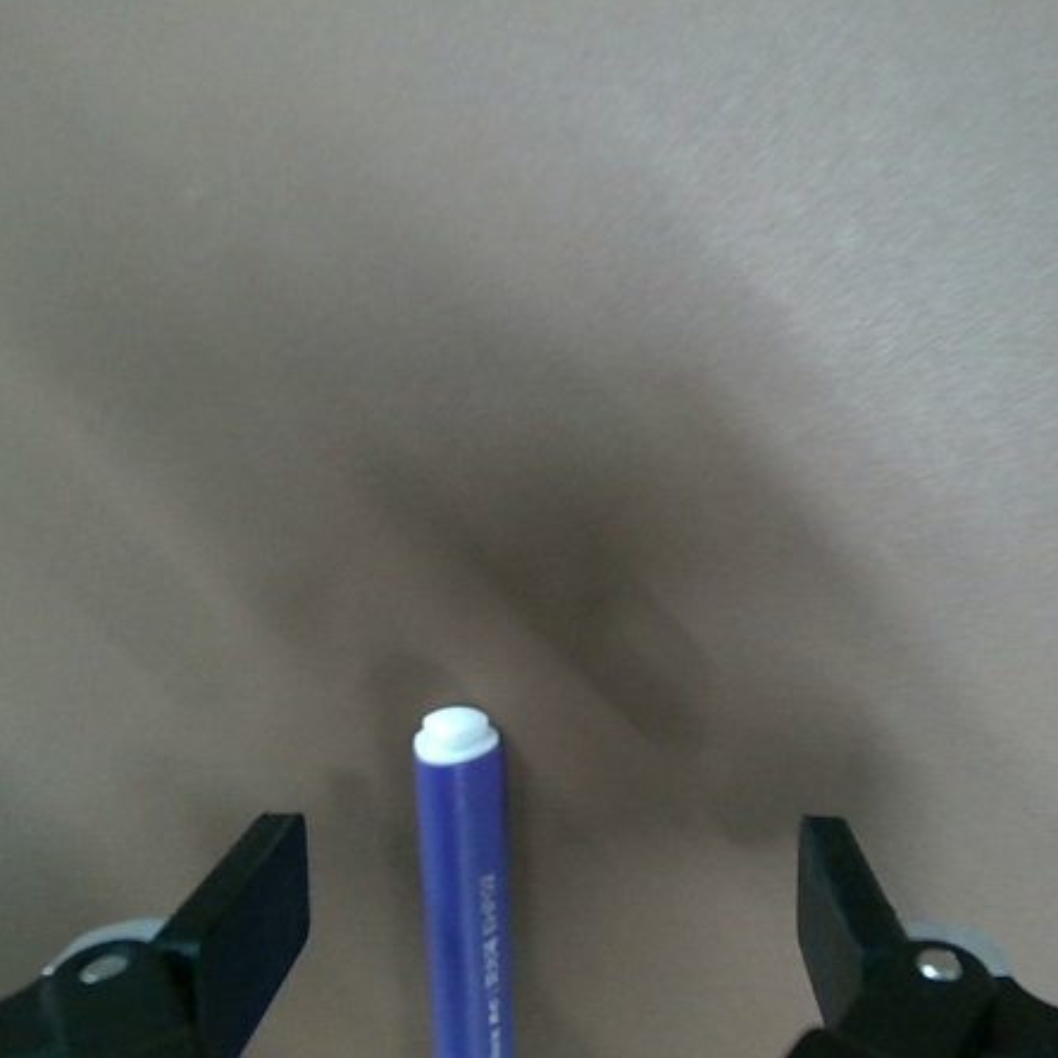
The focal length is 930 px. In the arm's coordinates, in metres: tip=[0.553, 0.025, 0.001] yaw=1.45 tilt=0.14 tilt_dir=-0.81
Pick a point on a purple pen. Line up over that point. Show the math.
Purple pen: pixel (463, 880)
Where the gripper would land: (559, 820)
Offset right in the image: about -0.016 m
Offset up in the image: about -0.007 m
Image right, in the arm's axes = (cos(yaw), sin(yaw)) = (cos(1.45), sin(1.45)) = (0.121, 0.993)
Image up, in the arm's axes = (-sin(yaw), cos(yaw)) = (-0.993, 0.121)
Move = offset right * image right + offset up * image up = -0.016 * (0.121, 0.993) + (-0.007) * (-0.993, 0.121) = (0.005, -0.017) m
Target = tip + move = (0.553, 0.025) + (0.005, -0.017) = (0.558, 0.008) m
Length of the move = sqrt(0.005^2 + (-0.017)^2) = 0.018 m
Lined up already (within 0.02 m)? 0.018 < 0.02, so yes
